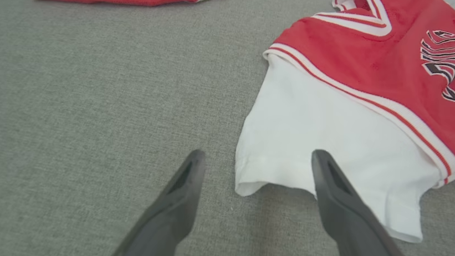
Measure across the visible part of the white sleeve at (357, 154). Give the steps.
Actual size ≈ 11.9 cm
Edges: (244, 121), (439, 179)
Size in the image = √((439 − 244)² + (179 − 121)²) = 203 px
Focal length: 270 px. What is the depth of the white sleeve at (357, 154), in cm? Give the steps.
Distance from the camera = focal length × actual size ÷ size in the image = 270 × 11.9 ÷ 203 = 15.8 cm
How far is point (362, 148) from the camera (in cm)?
15.5
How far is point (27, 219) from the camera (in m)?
0.122
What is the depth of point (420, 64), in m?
0.207
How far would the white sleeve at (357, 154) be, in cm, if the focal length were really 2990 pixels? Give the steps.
Distance from the camera = focal length × actual size ÷ size in the image = 2990 × 11.9 ÷ 203 = 175.3 cm
